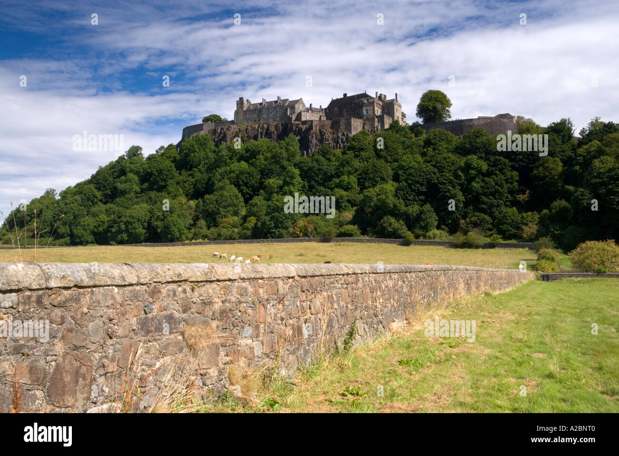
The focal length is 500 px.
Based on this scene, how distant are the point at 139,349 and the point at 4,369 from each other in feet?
3.79

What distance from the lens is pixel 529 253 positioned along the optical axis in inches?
1956

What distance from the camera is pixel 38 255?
20.2 ft

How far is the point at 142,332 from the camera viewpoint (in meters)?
4.48

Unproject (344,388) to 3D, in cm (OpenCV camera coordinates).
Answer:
(45, 208, 645)

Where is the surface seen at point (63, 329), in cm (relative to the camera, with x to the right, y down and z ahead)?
(-189, 78, 383)

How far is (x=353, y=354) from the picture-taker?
804 centimetres

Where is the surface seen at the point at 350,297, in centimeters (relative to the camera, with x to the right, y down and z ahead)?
(71, 119, 858)

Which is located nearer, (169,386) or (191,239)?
(169,386)

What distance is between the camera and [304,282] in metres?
7.05

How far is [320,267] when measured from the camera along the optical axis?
24.9 ft

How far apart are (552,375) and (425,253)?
4279 cm

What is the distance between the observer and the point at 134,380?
435 centimetres

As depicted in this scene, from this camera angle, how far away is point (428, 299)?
1334 cm

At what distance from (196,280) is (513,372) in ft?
16.9

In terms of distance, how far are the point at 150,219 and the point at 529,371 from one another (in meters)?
72.8

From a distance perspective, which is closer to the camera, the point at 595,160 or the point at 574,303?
the point at 574,303

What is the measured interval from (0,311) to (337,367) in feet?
16.1

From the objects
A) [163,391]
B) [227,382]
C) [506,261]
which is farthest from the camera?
[506,261]

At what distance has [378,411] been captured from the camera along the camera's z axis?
18.5 ft

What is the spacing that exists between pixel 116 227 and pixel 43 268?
72.9 metres

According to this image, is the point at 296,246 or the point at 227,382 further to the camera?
the point at 296,246

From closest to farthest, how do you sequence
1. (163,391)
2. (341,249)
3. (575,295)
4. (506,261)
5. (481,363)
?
1. (163,391)
2. (481,363)
3. (575,295)
4. (506,261)
5. (341,249)
